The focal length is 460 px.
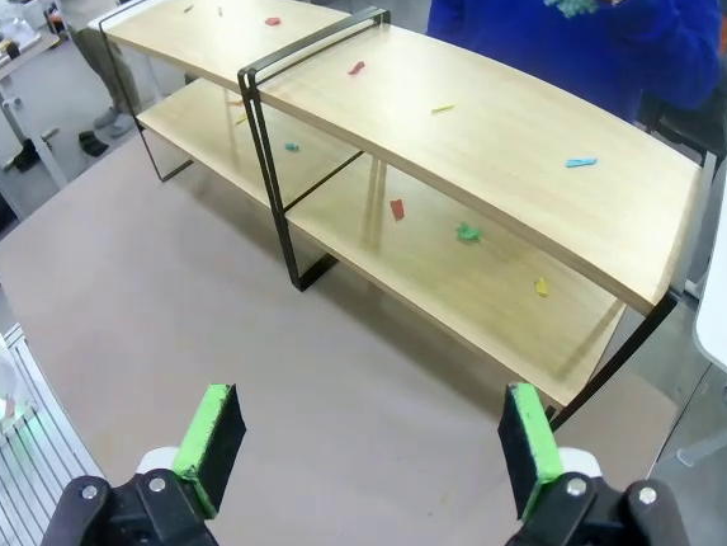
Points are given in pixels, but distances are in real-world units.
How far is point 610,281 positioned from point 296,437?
42.5 centimetres

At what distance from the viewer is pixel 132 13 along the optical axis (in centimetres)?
60.1

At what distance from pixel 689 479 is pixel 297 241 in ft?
4.393

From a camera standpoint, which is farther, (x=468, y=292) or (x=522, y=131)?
(x=468, y=292)

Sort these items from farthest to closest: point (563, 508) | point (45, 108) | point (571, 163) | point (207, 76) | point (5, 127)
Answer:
1. point (45, 108)
2. point (5, 127)
3. point (207, 76)
4. point (571, 163)
5. point (563, 508)

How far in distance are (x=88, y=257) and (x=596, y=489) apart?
2.851ft

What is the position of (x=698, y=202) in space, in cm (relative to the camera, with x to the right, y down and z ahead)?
(27.2, -5.8, 30.1)

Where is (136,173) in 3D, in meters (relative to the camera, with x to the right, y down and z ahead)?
(-0.479, -0.212, 0.876)

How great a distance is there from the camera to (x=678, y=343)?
1.262 meters

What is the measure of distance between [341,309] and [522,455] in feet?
1.830

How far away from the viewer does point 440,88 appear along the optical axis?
40.0cm

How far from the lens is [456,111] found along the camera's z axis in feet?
1.238

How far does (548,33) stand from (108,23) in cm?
67.7

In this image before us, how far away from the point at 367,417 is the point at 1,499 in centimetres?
72.5

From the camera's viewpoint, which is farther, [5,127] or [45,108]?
[45,108]

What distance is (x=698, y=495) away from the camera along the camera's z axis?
3.351ft

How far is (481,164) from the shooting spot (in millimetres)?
335

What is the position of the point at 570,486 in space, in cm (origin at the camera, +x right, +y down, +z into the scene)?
(4.5, 4.6, 8.5)

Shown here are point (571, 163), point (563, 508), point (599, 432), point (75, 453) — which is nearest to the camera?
point (563, 508)

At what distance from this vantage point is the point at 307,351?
62.3cm

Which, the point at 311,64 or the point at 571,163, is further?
the point at 311,64

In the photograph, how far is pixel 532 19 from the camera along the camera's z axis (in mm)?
569

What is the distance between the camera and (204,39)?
19.90 inches
